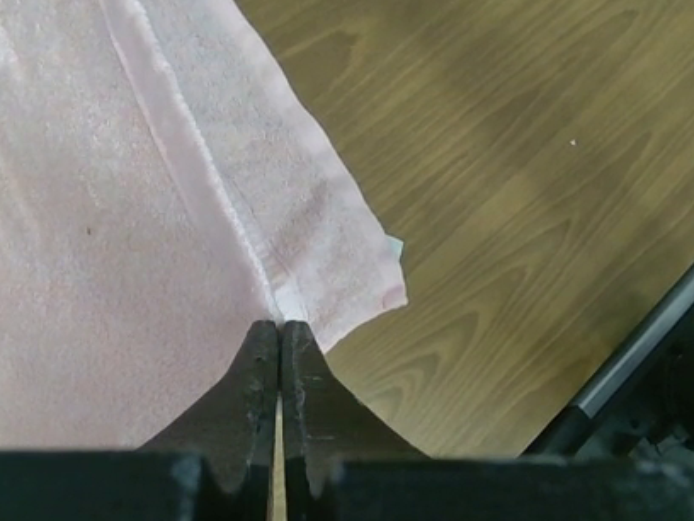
Tell me how far into the scene pixel (x=310, y=135) sits, measured from the camera. I need it in centimeters. Digits only.

36.8

Could you estimate how far pixel (x=28, y=68) is from the camera (centimeters)? Digits only.

29.9

Tell me how far into the scene pixel (x=48, y=111) sits, measured from the camera. I need it in centimeters. Digits only.

29.9

Looking at this photo, what's the depth of pixel (x=24, y=137) (centimeters)? Digits only.

30.2

